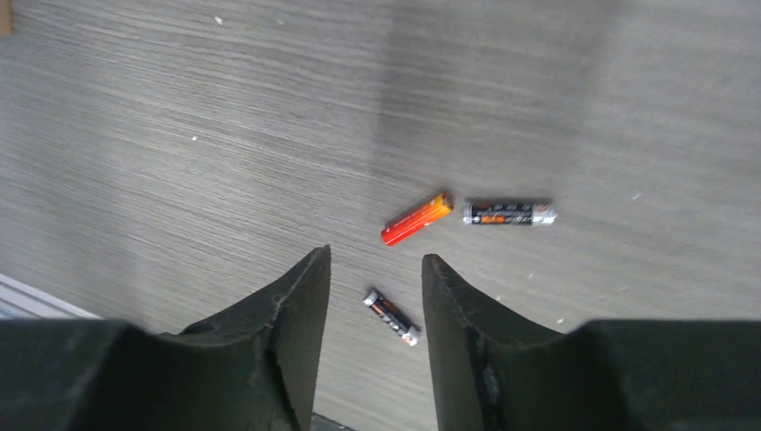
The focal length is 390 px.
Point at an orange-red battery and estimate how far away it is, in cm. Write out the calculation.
Position in the image: (440, 206)
Endpoints: (383, 240), (451, 199)
Span in pixels = √((451 − 383)² + (240 − 199)²) = 79 px
True span ≈ 4.3 cm
Distance = focal length × true span / span in pixels = 390 × 4.3 / 79 = 21.2 cm
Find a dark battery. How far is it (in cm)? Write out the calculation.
Position in the image: (376, 301)
Endpoints: (368, 294), (418, 340)
Span in pixels = √((418 − 368)² + (340 − 294)²) = 68 px
True span ≈ 4.3 cm
Distance = focal length × true span / span in pixels = 390 × 4.3 / 68 = 24.7 cm
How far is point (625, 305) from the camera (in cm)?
19.5
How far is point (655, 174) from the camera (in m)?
0.165
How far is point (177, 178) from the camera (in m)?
0.258
